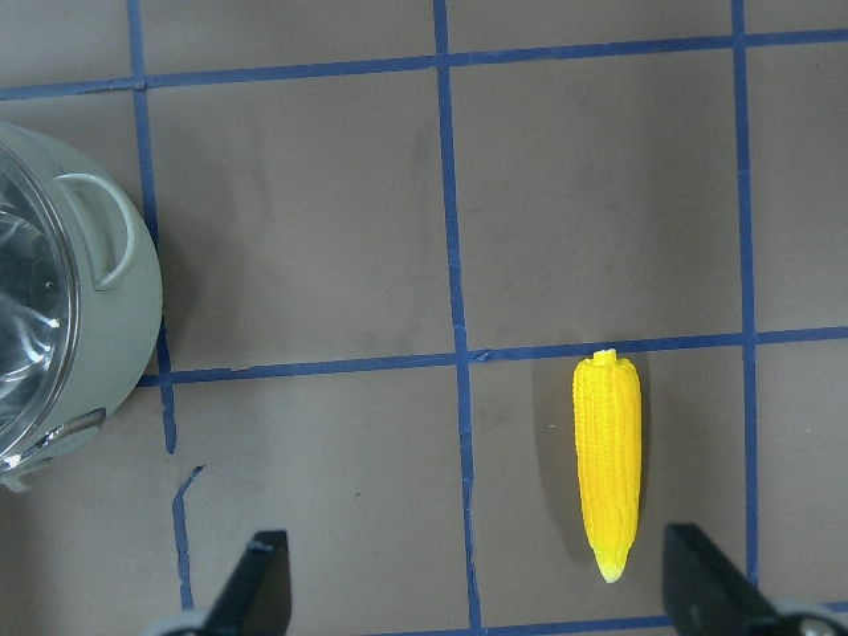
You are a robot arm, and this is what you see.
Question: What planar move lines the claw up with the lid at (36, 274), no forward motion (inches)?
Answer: 12.0 inches to the left, 2.4 inches up

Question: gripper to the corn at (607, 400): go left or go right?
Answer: right

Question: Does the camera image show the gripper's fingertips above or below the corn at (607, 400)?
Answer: below

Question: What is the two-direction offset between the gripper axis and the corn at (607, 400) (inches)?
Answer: 4.8 inches to the right, 1.4 inches down

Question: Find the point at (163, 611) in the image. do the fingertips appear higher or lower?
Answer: higher

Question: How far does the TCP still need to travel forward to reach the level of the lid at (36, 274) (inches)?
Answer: 11.9 inches

